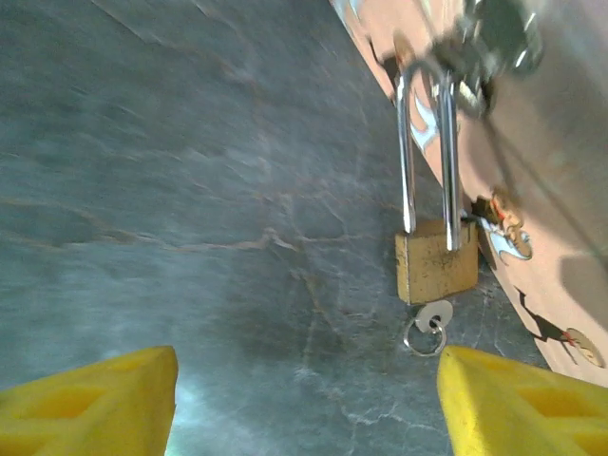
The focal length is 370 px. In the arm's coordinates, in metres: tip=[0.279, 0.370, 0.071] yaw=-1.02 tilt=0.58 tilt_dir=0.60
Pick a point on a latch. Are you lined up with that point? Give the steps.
Latch: pixel (481, 42)
Going straight down, the gripper lands at: (313, 332)
Error right in the picture ~ 0.040 m
Error up in the picture ~ 0.074 m
Picture right, in the arm's axes = (cos(yaw), sin(yaw)) = (cos(-1.02), sin(-1.02)) = (0.523, -0.852)
Picture up, in the arm's axes = (-sin(yaw), cos(yaw)) = (0.852, 0.523)
Move = error right * picture right + error up * picture up = 0.040 * (0.523, -0.852) + 0.074 * (0.852, 0.523) = (0.084, 0.005) m
Goal = tip + move = (0.279, 0.370) + (0.084, 0.005) = (0.363, 0.375) m
Length of the move = sqrt(0.084**2 + 0.005**2) = 0.084 m
Lined up (within 0.02 m)? 0.084 >= 0.02, so no
